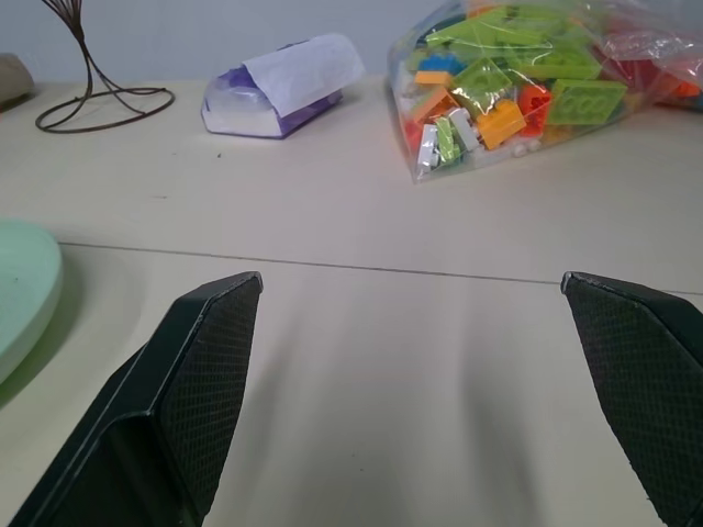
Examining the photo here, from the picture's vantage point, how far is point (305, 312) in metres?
0.218

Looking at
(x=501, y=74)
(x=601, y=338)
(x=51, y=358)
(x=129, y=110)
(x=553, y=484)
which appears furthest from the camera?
(x=129, y=110)

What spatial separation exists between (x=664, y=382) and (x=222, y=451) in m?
0.074

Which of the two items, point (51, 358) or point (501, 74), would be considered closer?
point (51, 358)

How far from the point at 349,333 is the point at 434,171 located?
171 millimetres

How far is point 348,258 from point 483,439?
0.416ft

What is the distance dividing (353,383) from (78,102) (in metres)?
0.582

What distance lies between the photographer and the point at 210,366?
0.236 ft

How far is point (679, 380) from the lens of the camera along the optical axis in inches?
2.55

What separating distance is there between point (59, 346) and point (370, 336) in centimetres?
15.1

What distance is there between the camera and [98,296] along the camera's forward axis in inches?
9.35

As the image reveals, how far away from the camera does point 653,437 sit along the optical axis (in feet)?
0.232

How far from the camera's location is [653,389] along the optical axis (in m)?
0.071

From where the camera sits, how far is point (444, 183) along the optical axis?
12.65 inches

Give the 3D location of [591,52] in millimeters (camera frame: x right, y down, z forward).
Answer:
(198, -170, 344)

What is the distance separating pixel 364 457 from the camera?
0.155 meters

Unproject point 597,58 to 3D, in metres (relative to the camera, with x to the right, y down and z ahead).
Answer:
(0.203, -0.165, 0.346)

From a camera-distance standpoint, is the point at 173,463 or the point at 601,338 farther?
the point at 601,338

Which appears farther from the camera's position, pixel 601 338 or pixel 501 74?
pixel 501 74

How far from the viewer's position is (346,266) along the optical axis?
0.814 feet

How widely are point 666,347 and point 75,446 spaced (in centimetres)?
8.6

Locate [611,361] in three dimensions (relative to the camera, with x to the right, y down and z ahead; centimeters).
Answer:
(5.1, 1.9, 8.3)

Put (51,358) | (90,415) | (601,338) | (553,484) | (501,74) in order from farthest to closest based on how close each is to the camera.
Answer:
(501,74), (51,358), (553,484), (601,338), (90,415)
